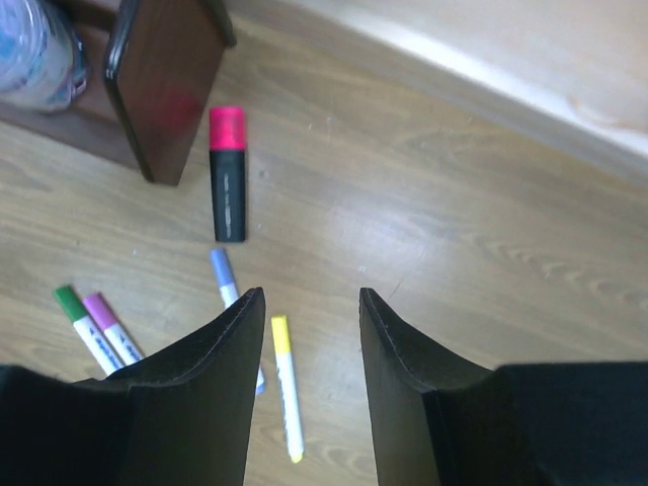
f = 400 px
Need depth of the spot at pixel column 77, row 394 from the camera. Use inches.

1.7 inches

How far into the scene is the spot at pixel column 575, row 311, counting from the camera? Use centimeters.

34.2 centimeters

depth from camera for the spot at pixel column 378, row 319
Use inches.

4.3 inches

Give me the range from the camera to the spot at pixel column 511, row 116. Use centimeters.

30.8 centimeters

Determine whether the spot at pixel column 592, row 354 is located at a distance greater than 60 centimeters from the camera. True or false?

false

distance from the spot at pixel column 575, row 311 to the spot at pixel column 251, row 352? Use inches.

12.8 inches

